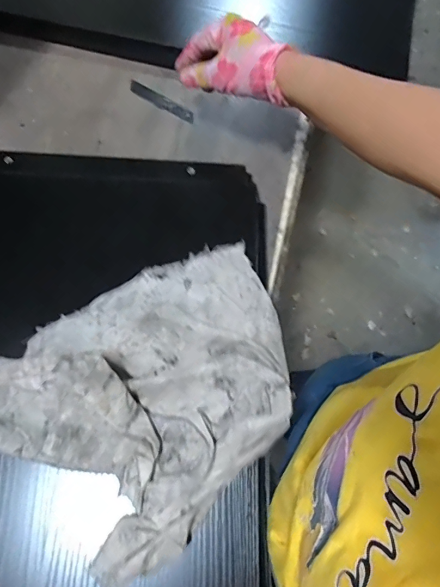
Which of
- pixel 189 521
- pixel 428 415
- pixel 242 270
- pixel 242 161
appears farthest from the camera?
pixel 242 161

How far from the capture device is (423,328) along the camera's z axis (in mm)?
1289

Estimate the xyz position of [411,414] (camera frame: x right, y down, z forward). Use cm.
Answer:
(10.4, 6.6, 23.1)

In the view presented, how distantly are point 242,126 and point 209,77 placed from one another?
129mm

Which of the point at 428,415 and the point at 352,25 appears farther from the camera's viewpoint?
the point at 352,25

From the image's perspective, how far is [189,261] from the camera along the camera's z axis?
0.404 metres

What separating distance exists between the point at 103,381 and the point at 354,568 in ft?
0.691

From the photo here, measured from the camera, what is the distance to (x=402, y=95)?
34.4 centimetres

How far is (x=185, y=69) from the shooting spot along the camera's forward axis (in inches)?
17.78

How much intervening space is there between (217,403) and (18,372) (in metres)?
0.164

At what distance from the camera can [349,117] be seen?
0.371m

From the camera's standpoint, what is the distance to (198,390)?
37.1 centimetres

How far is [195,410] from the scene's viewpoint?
1.191ft

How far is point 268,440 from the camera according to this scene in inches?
13.75

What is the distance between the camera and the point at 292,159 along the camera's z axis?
551 millimetres

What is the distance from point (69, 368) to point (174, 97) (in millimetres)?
381

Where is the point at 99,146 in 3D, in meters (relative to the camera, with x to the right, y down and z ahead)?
(-0.149, -0.182, 0.526)

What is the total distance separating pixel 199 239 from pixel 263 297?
0.283ft

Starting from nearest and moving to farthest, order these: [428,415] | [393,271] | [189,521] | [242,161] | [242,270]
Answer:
[428,415] → [189,521] → [242,270] → [242,161] → [393,271]

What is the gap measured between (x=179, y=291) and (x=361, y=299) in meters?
1.048

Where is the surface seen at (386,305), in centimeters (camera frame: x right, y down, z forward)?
(52.1, 3.8, 132.4)

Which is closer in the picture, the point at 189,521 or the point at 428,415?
the point at 428,415
